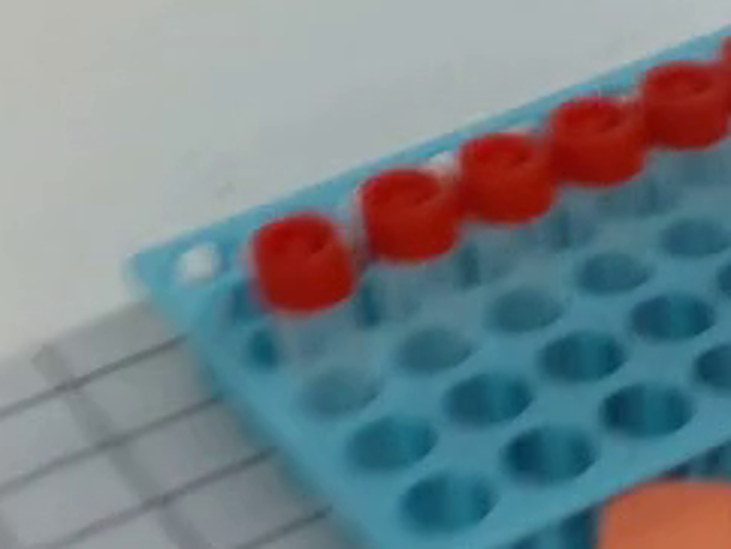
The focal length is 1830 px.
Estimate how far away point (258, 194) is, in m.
0.67
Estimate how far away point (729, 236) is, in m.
0.56
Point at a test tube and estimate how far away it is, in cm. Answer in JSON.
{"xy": [502, 164], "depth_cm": 52.0}
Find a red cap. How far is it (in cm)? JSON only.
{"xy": [303, 260], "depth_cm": 49.3}
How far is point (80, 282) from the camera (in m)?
0.64
